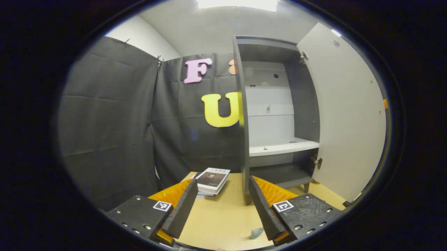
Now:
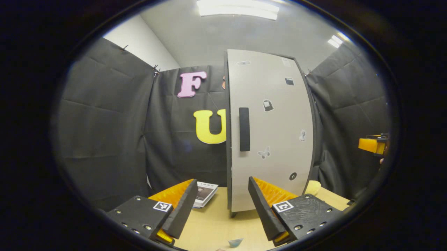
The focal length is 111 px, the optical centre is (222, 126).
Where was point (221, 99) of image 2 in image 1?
[228, 83]
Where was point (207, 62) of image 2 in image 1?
[210, 50]
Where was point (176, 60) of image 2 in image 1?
[177, 51]
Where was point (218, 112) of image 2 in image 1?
[227, 95]
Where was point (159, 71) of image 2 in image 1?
[163, 61]
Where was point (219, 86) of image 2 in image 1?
[225, 71]
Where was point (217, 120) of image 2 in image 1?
[226, 103]
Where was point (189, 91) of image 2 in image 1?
[195, 77]
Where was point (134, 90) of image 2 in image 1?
[138, 79]
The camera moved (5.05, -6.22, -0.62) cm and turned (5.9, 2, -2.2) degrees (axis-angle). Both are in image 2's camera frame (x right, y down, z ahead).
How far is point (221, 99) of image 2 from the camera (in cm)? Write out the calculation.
Same point in image 1: (228, 83)
Lens distortion: too large to triangulate
Estimated depth ≈ 104.5 cm
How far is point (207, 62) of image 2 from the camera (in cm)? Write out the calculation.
Same point in image 1: (210, 50)
Lens distortion: too large to triangulate
Estimated depth ≈ 242.5 cm
